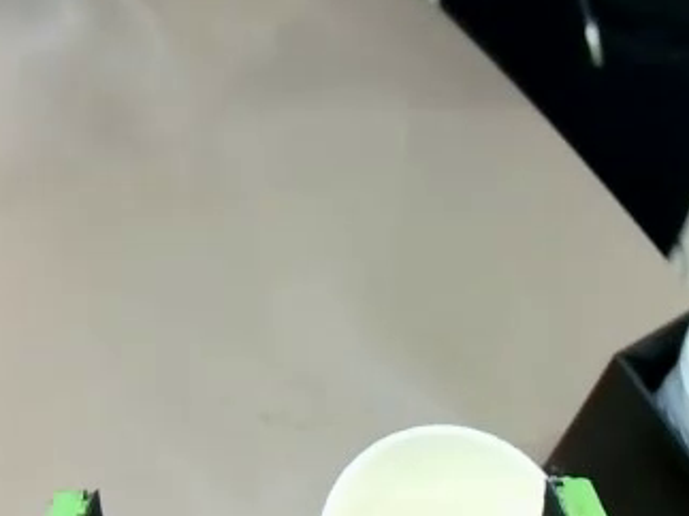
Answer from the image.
Which one is farther, camera-wise: point <28, 30> or the black box @ <615, 410>?
a) point <28, 30>
b) the black box @ <615, 410>
a) point <28, 30>
Along the viewing direction, how far away is point <109, 73>?
a) 103.7 centimetres
b) 63.9 centimetres
b) 63.9 centimetres
Depth to point <229, 431>, please.
a) 44.9 centimetres
b) 26.1 centimetres
a) 44.9 centimetres
Which is nearest the camera out of point <472, 197> and point <299, 478>?
a) point <299, 478>
b) point <472, 197>
a) point <299, 478>
In this picture, how far from the camera is point <438, 69>?
a) 316.0 centimetres
b) 186.7 centimetres
c) 65.2 centimetres
d) 110.3 centimetres
c) 65.2 centimetres
What's the range from the camera to point <410, 444>?
a) 3.6 centimetres
b) 28.0 centimetres
c) 7.1 centimetres
d) 14.1 centimetres
b) 28.0 centimetres
Estimate how far the black box @ <615, 410> lies from point <438, 69> in the physical scene.
a) 19.0 centimetres
b) 39.4 centimetres
c) 81.6 centimetres
d) 168.9 centimetres
b) 39.4 centimetres
